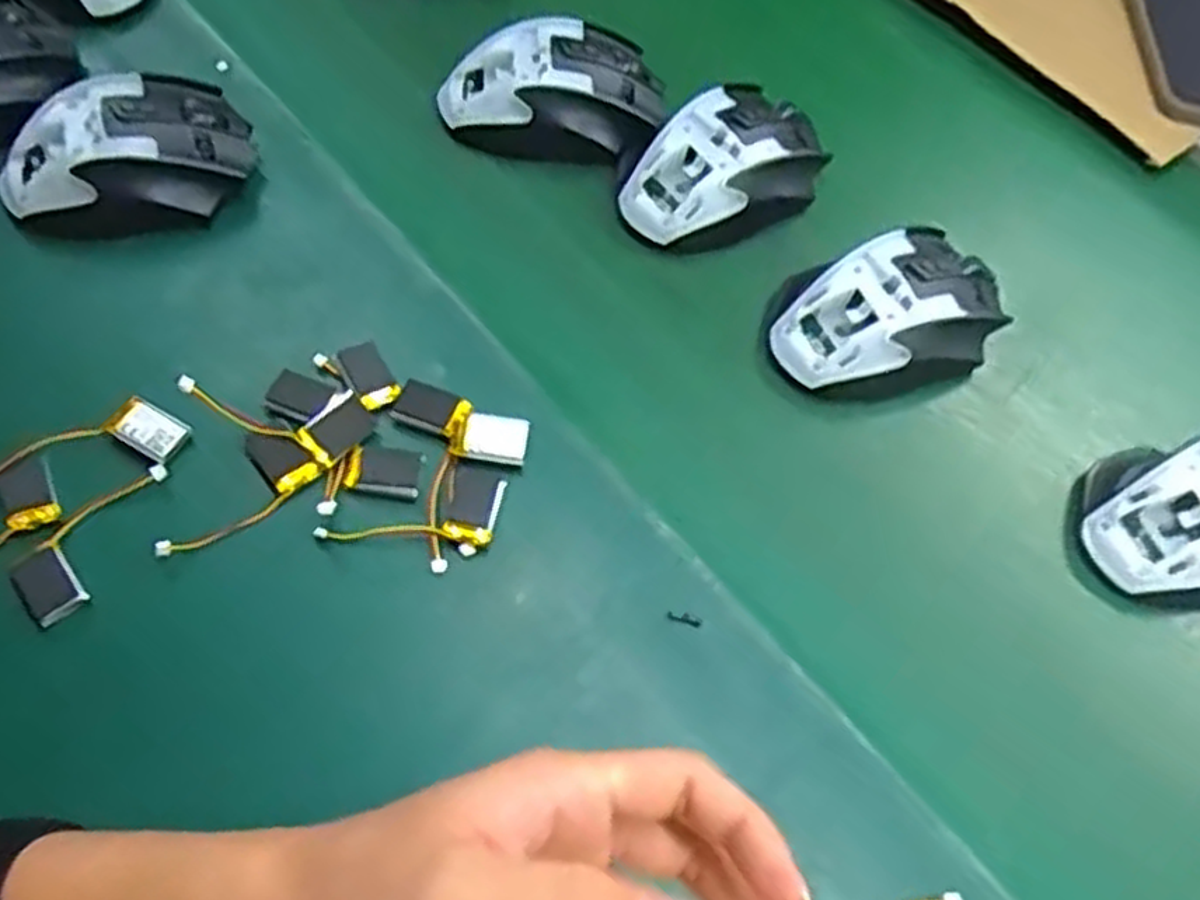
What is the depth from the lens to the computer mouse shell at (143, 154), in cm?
45.5
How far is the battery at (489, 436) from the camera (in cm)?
41.5
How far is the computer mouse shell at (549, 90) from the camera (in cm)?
50.4
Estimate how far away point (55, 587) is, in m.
0.38
